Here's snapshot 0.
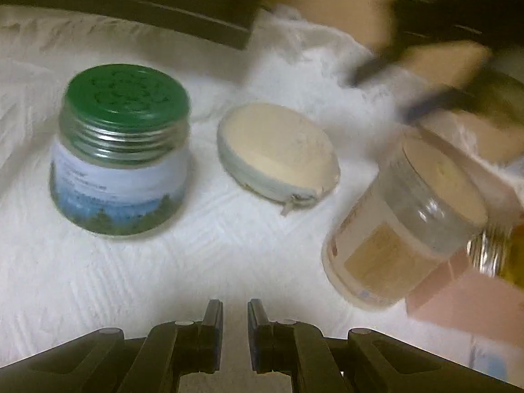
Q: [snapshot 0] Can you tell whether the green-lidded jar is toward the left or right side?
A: left
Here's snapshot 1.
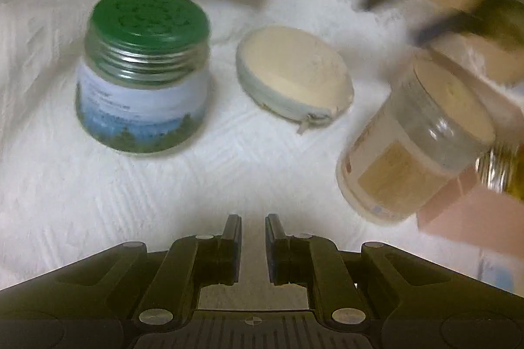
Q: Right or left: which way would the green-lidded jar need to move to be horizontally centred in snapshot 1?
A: right
